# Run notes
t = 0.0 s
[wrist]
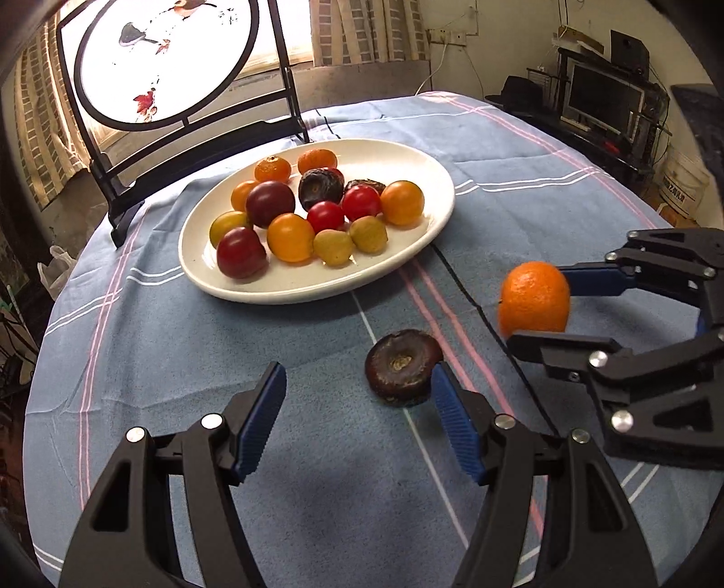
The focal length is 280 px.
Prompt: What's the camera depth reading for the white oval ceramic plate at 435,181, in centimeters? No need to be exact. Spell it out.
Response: twenty-three centimetres

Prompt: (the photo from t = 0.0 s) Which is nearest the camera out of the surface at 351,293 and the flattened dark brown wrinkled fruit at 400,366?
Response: the flattened dark brown wrinkled fruit at 400,366

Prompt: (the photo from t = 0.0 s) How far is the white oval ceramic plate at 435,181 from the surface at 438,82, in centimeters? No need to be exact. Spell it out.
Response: one hundred nine centimetres

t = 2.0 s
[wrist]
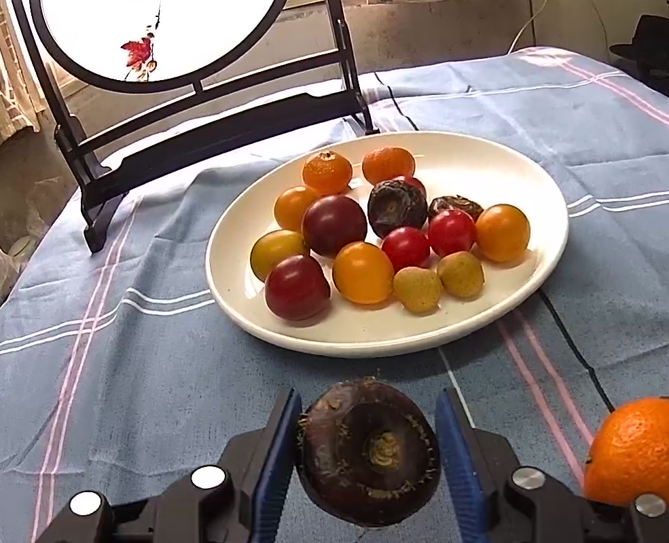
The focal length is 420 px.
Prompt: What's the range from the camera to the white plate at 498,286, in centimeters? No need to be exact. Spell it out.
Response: twenty-four centimetres

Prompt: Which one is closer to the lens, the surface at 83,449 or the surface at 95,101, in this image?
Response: the surface at 83,449

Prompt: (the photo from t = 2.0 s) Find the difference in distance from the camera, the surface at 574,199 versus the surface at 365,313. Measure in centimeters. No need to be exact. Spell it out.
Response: five centimetres

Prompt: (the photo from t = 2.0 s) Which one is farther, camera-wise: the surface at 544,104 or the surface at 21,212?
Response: the surface at 21,212

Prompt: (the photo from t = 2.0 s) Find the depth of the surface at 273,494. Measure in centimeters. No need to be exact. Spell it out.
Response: eight centimetres

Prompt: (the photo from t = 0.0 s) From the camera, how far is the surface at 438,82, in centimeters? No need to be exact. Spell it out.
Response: ninety centimetres

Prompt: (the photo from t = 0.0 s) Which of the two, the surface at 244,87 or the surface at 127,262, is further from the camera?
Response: the surface at 244,87

